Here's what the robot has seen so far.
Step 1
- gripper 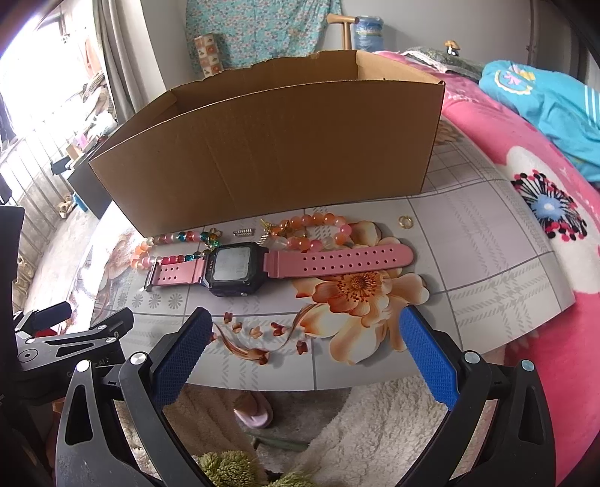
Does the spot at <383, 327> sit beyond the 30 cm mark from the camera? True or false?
False
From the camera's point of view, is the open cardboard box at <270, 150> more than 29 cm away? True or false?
False
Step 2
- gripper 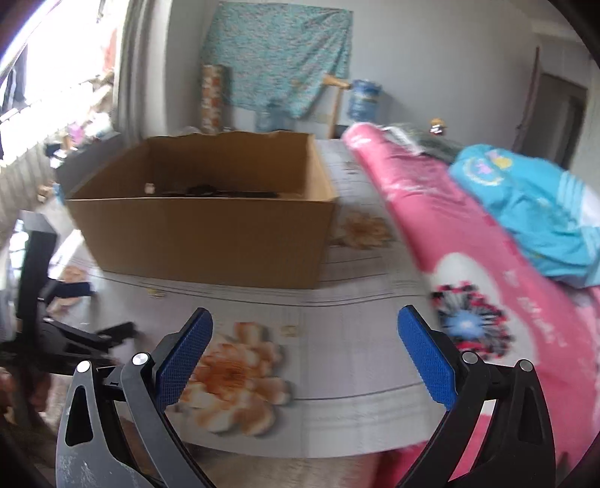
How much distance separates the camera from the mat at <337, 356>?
17.4 cm
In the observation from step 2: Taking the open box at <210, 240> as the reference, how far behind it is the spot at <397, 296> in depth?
3.4 cm
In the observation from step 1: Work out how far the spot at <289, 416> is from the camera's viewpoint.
58.2 cm
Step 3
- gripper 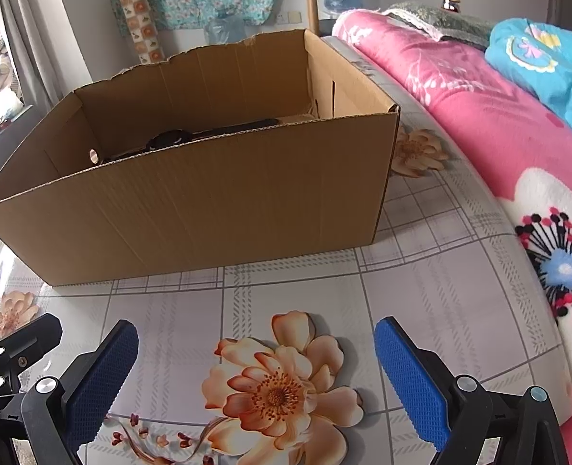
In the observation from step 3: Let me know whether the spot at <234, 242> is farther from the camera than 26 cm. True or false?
False
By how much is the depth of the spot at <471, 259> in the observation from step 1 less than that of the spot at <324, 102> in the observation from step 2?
156.0 cm
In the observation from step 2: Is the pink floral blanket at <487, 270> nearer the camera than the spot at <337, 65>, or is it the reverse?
The pink floral blanket at <487, 270>
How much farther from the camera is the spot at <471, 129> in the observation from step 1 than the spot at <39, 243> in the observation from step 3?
14.0 cm
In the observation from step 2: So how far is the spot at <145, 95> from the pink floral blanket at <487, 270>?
212.1 cm
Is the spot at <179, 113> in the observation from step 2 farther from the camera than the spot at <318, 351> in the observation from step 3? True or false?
True
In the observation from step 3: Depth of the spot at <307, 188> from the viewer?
16.4 cm
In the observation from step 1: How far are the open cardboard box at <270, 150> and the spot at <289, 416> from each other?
73.3 cm
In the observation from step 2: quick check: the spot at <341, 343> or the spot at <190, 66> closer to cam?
The spot at <341, 343>
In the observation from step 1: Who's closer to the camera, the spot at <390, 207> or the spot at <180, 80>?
The spot at <390, 207>
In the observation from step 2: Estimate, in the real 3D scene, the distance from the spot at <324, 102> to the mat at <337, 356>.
207.8 cm
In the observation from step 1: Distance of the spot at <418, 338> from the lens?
9.0 cm
